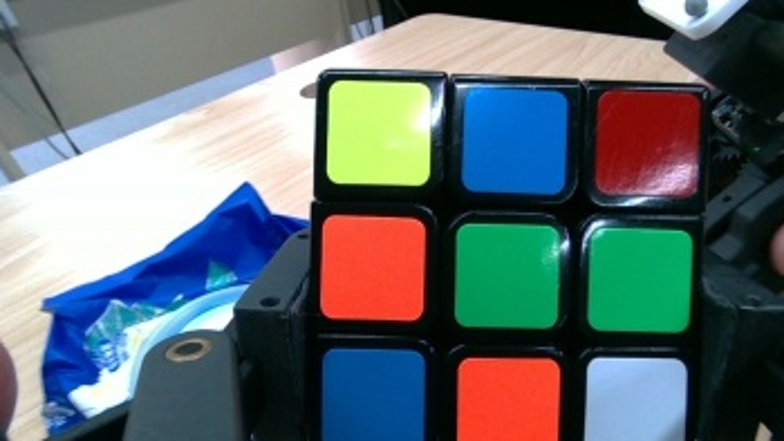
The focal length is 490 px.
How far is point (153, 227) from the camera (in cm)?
30.9
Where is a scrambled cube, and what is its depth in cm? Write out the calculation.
Pixel: (509, 263)
Edge pixels: (312, 263), (697, 277)
Apparent size = sqrt((697 - 312)**2 + (277 - 263)**2) = 385 px
Physical size ~ 6.0 cm
Distance from the camera = focal length * physical size / apparent size = 490 * 6.0 / 385 = 7.6 cm
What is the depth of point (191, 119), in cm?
44.4
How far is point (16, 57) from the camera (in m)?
1.185
